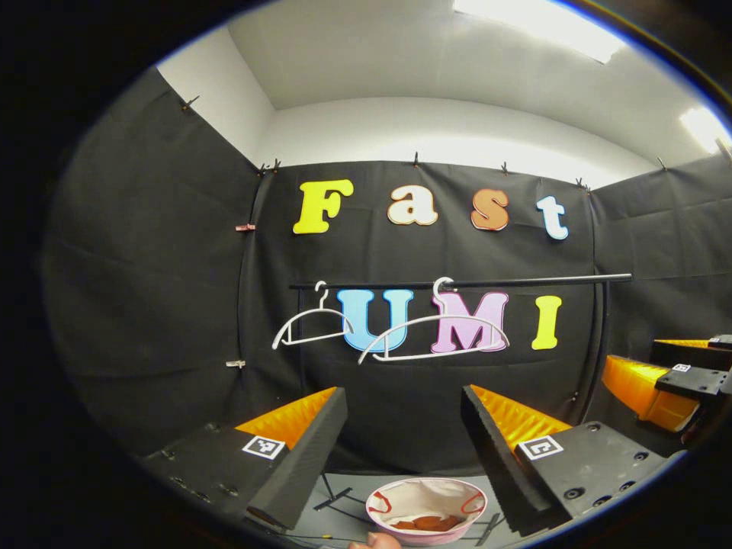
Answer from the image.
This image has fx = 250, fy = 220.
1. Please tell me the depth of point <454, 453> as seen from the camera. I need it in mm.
863 millimeters
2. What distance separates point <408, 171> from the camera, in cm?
115.3 centimeters
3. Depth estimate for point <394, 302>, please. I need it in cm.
104.2 centimeters
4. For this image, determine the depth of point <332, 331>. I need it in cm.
106.0 centimeters
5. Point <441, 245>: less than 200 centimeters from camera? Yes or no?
yes
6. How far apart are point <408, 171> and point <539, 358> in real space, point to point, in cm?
126.2 centimeters
